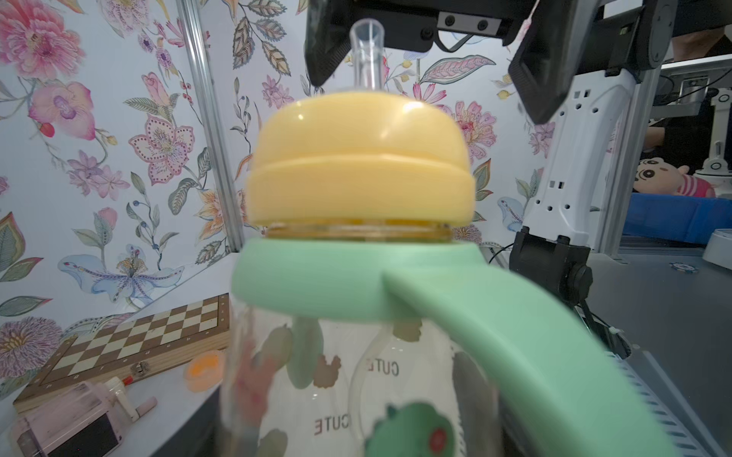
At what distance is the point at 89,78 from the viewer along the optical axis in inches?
19.41

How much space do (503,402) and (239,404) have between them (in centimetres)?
6.0

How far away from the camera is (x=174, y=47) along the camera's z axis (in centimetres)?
65.5

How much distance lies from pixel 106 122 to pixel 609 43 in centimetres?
83.3

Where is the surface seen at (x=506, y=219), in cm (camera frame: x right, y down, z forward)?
(37.0, -0.9, 65.6)

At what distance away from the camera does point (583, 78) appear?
30.5 centimetres

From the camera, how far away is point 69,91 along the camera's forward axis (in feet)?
1.534

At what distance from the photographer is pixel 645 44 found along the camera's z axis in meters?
0.268

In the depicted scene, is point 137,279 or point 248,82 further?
point 248,82

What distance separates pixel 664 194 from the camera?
649mm

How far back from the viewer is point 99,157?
511 millimetres

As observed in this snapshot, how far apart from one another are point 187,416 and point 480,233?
2.203 ft

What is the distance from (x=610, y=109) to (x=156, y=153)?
33.40 inches

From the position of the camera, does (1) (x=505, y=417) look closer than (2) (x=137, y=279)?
Yes

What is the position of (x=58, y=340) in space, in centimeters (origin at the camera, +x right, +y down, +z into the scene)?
(-53.3, 19.4, 44.7)

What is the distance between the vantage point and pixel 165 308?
0.537 m

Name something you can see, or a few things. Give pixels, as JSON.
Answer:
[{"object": "small clear printed baby bottle", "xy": [357, 379]}, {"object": "mint-green two-handled collar", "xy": [455, 293]}]
